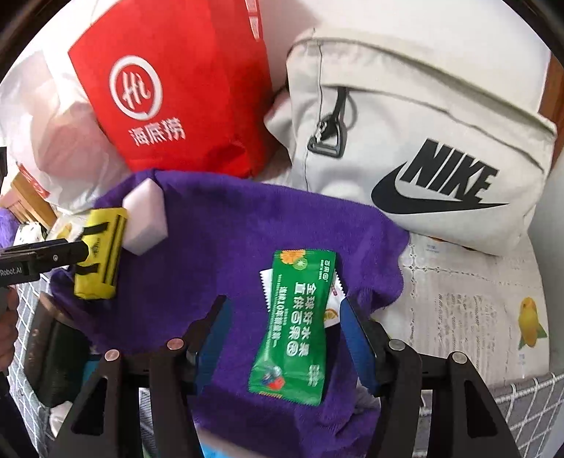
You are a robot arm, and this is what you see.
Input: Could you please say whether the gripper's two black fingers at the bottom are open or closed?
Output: The gripper's fingers are open, with a gap between them.
Input: What's the depth of the pouch at x=98, y=253 in this frame? Spell it out.
Output: seven inches
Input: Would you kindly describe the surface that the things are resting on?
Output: They are on a surface covered with a patterned, printed cloth.
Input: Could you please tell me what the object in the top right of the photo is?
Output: A pale grey Nike bag
Input: What's the distance to the grey Nike bag at x=428, y=140 from the camera position? Spell it out.
Output: six inches
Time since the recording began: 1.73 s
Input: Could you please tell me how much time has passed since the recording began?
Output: 1.73 s
Input: For the log: distance between the grey Nike bag at x=428, y=140 and the spot at pixel x=101, y=155? Spell it out.
Output: seventeen inches
